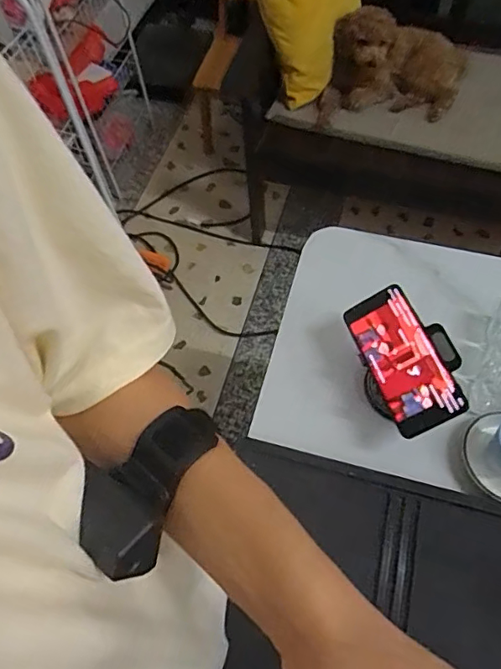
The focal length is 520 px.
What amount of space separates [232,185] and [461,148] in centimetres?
74.1

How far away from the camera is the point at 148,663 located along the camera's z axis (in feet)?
1.009

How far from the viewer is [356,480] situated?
0.590 m

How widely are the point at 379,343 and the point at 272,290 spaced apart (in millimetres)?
964

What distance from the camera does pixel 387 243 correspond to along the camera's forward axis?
2.472 feet

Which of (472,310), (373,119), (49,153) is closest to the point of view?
(49,153)

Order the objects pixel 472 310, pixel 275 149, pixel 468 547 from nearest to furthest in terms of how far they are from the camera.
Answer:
pixel 468 547
pixel 472 310
pixel 275 149

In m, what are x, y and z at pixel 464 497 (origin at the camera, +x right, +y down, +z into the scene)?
(0.233, 0.175, 0.574)

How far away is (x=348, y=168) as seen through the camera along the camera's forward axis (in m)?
1.351

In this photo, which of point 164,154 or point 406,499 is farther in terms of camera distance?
point 164,154

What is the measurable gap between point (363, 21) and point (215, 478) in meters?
1.134

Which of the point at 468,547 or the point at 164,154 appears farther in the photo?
the point at 164,154

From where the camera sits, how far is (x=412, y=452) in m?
0.609

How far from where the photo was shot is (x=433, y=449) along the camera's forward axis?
613 millimetres

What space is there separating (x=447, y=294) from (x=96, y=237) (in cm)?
56.4

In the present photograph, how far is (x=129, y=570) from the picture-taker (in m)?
0.273

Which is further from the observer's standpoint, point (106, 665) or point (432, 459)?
point (432, 459)

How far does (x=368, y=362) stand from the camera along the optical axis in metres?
0.600

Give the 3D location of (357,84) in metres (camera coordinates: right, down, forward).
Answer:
(0.266, -0.618, 1.220)

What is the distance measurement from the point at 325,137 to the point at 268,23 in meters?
0.307

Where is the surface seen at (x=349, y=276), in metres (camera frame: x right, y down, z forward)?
(0.144, -0.084, 0.740)

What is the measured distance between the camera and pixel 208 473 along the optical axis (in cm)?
29.6

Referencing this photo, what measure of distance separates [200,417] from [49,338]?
0.350 feet
